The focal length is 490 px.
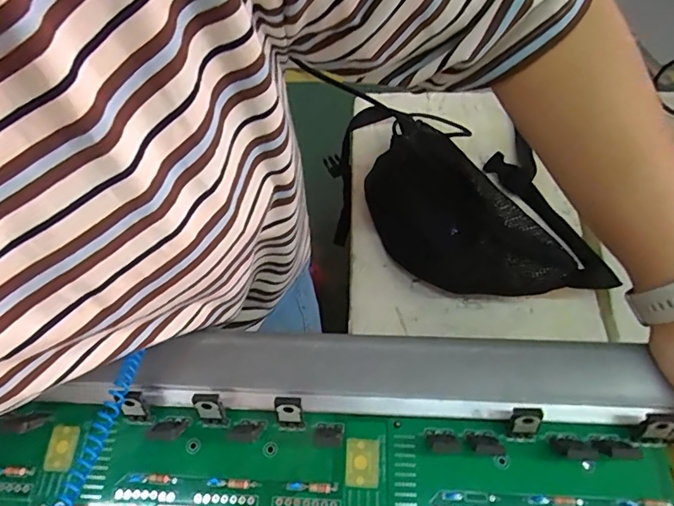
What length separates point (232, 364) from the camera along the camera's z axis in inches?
11.87

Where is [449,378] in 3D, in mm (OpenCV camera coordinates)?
(67, 75, 292)

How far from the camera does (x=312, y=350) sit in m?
0.303

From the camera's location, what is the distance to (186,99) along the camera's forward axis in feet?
0.673

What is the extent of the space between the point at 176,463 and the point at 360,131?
505 millimetres

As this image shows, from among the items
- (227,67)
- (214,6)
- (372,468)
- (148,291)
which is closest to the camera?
(214,6)

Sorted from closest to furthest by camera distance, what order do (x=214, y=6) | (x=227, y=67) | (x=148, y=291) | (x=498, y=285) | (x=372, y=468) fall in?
(x=214, y=6)
(x=227, y=67)
(x=148, y=291)
(x=372, y=468)
(x=498, y=285)

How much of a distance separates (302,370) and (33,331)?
145mm

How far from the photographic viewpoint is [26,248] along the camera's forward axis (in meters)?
0.203

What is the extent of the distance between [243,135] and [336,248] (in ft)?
2.508

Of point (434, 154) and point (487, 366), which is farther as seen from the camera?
point (434, 154)

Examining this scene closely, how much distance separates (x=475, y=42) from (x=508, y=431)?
0.716ft

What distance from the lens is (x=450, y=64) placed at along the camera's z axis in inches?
10.90

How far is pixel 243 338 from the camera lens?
30.8 cm

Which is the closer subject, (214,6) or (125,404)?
(214,6)

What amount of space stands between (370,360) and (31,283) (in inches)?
7.23

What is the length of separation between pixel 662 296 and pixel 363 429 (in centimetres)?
18.6

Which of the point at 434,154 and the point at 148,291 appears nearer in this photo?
the point at 148,291

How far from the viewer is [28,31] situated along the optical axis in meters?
0.160

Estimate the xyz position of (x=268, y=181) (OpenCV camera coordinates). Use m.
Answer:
(-0.039, -0.040, 0.275)

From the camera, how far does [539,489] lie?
0.269m

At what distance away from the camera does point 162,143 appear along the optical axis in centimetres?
20.8

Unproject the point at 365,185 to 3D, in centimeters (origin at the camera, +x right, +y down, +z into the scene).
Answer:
(3.6, -8.5, 61.4)
